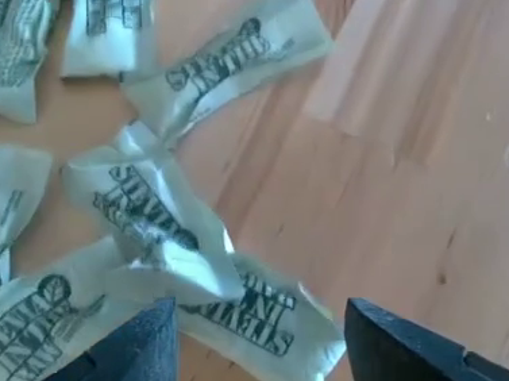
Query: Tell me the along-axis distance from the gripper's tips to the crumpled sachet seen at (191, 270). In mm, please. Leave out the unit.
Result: 6
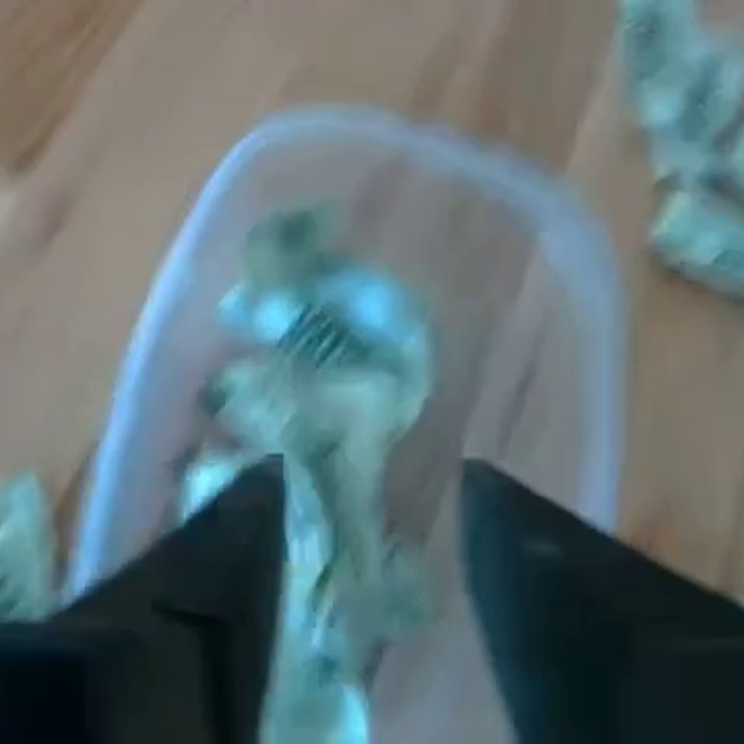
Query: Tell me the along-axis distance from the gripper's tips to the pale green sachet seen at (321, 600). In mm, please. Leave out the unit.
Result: 33
